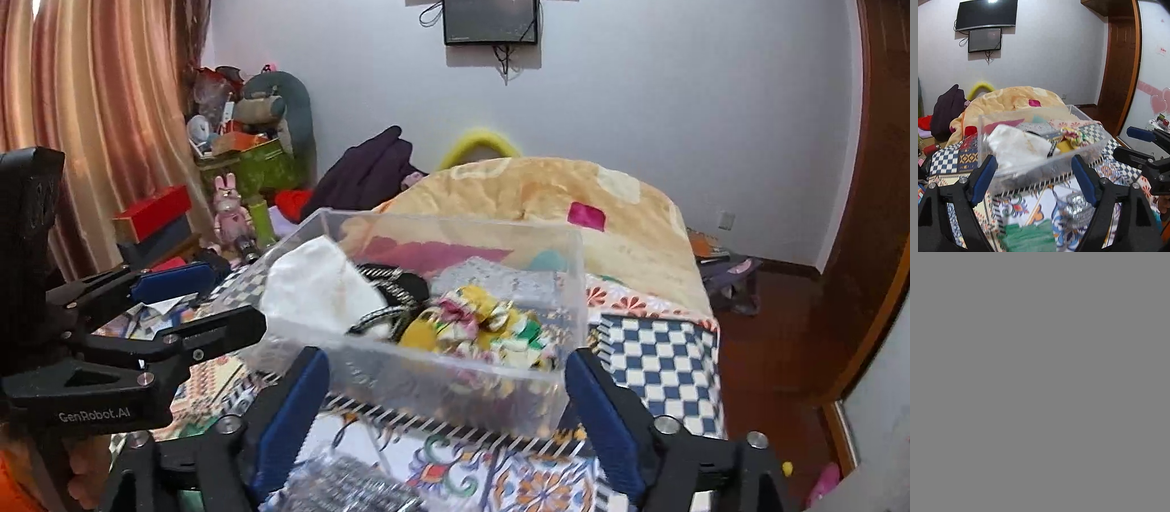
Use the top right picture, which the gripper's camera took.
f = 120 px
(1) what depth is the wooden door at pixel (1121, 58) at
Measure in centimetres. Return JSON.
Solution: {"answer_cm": 152.1}
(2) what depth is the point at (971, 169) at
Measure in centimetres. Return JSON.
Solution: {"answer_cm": 20.7}
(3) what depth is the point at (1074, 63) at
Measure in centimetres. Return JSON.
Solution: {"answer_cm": 171.4}
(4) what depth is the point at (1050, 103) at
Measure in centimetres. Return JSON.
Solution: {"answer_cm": 84.8}
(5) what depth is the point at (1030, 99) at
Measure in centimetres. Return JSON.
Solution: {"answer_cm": 80.5}
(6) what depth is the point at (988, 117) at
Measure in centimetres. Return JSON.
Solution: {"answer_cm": 25.2}
